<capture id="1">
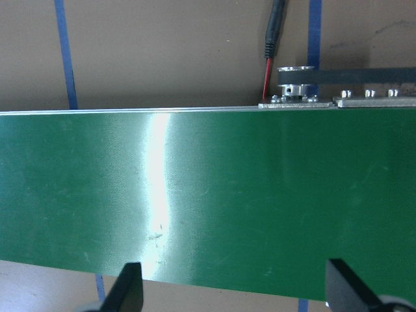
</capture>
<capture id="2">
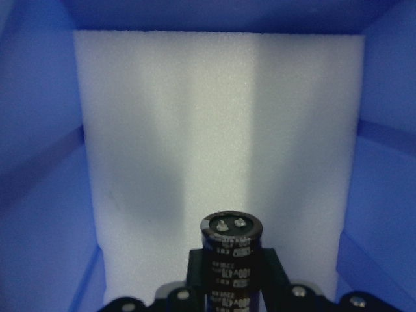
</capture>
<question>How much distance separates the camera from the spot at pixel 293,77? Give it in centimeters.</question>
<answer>The camera is 20.1 cm from the spot at pixel 293,77.</answer>
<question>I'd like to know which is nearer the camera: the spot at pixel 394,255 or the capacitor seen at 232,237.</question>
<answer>Closer: the capacitor seen at 232,237</answer>
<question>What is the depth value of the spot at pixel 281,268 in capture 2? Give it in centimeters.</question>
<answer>It's about 13.3 cm away.</answer>
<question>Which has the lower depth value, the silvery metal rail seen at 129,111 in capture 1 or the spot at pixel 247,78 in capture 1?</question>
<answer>The silvery metal rail seen at 129,111 in capture 1, I think.</answer>
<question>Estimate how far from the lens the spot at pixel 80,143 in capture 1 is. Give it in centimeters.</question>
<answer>The camera is 24.7 cm from the spot at pixel 80,143 in capture 1.</answer>
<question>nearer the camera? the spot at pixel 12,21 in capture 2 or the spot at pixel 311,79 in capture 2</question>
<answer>That's the spot at pixel 12,21 in capture 2.</answer>
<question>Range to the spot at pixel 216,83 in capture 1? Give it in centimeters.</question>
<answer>That's 27.9 cm.</answer>
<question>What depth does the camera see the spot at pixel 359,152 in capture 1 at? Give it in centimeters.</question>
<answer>19.9 cm or so.</answer>
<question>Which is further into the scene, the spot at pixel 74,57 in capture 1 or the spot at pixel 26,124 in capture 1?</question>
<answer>The spot at pixel 74,57 in capture 1 sits farther back.</answer>
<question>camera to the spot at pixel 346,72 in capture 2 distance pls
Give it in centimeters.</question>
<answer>It's 20.4 cm away.</answer>
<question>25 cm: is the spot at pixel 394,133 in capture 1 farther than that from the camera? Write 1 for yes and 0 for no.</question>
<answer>0</answer>
